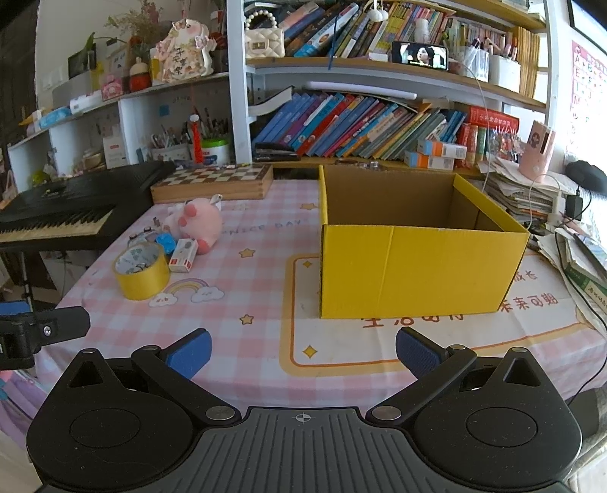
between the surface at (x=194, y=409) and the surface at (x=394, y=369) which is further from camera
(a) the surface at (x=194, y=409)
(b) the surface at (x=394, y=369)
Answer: (b) the surface at (x=394, y=369)
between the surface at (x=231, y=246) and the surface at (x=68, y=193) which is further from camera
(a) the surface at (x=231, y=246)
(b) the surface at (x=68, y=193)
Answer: (b) the surface at (x=68, y=193)
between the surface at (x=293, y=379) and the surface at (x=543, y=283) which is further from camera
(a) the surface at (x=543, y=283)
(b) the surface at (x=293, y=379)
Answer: (a) the surface at (x=543, y=283)
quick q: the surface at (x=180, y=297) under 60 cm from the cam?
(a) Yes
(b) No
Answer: (a) Yes
